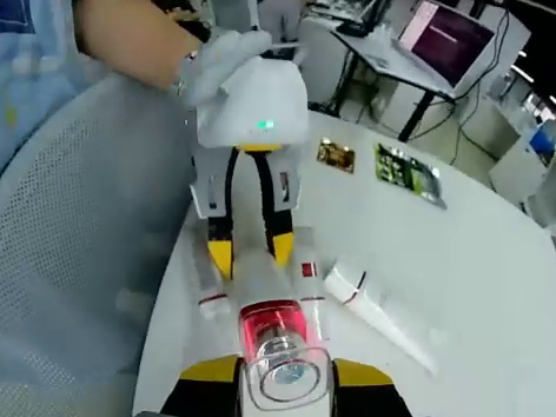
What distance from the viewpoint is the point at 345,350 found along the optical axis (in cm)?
21.8

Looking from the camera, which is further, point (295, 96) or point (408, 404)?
point (408, 404)

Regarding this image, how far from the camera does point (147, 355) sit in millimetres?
181

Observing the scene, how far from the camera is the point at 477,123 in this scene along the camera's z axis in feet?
7.926

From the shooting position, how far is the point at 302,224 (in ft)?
1.000

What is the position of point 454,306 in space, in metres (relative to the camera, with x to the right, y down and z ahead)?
(0.253, 0.132, 0.272)

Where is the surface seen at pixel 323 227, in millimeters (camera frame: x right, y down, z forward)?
(57, 24, 308)

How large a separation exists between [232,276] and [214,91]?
0.166 meters

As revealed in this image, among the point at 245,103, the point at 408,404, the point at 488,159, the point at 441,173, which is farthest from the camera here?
the point at 488,159

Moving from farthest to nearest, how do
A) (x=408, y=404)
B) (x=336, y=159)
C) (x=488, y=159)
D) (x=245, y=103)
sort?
(x=488, y=159)
(x=336, y=159)
(x=408, y=404)
(x=245, y=103)

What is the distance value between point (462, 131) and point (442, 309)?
3525 mm

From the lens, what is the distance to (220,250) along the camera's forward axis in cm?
21.7

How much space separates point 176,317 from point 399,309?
9.22 inches

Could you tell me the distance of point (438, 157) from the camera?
1988 mm

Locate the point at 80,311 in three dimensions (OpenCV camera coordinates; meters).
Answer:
(-0.201, 0.093, 0.176)

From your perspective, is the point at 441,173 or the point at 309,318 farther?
the point at 441,173

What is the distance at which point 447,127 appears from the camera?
100.94 inches

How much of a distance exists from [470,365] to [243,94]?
0.408m

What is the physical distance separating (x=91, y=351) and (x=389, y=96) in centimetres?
212.2

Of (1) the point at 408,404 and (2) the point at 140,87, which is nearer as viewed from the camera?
(1) the point at 408,404

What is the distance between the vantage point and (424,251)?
1.050ft

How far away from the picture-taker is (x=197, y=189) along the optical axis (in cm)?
19.8

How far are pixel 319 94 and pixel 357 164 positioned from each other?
1.513 m
